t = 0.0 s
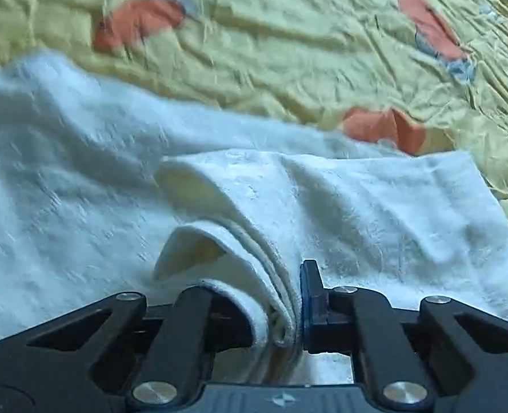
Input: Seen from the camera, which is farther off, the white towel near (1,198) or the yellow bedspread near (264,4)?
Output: yellow bedspread
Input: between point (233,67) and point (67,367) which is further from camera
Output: point (233,67)
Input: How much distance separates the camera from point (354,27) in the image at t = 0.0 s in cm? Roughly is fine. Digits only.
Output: 36
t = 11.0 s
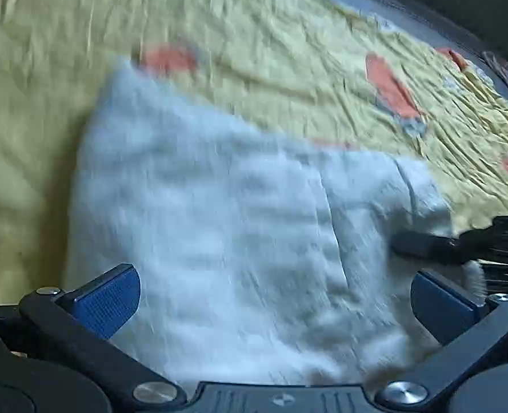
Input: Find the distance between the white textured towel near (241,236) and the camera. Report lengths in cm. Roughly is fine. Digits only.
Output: 26
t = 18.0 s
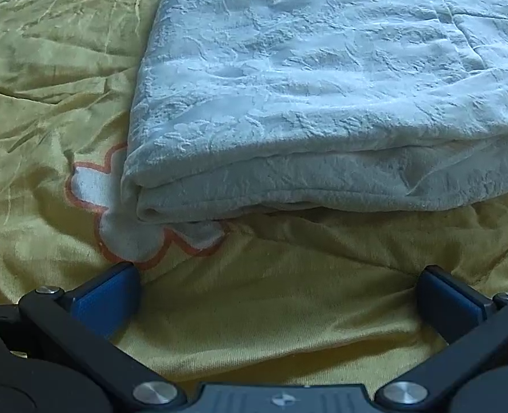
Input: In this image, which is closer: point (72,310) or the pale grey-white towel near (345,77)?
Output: point (72,310)
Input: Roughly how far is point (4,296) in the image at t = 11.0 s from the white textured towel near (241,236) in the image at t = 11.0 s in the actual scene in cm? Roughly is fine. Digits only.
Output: 14
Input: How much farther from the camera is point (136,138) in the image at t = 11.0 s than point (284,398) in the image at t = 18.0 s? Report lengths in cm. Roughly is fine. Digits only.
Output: 20
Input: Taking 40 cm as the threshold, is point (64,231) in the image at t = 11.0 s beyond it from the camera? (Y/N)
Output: N
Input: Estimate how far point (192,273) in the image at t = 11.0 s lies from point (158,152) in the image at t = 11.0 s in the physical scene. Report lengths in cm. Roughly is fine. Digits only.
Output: 8
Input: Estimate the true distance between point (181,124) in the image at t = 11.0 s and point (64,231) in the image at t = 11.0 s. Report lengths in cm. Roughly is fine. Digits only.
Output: 11
